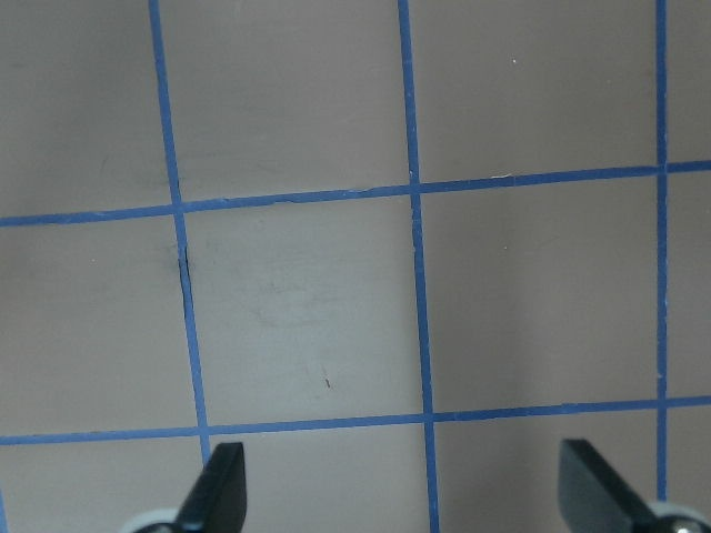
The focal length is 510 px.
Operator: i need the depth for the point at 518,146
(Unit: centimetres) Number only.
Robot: 50.4
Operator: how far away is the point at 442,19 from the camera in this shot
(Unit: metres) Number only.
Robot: 0.491
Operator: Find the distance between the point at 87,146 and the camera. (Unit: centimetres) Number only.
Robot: 51.8
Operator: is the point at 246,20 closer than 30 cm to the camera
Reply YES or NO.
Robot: NO
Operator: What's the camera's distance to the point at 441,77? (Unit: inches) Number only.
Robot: 19.6
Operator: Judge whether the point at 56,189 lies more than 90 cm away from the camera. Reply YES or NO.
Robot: NO
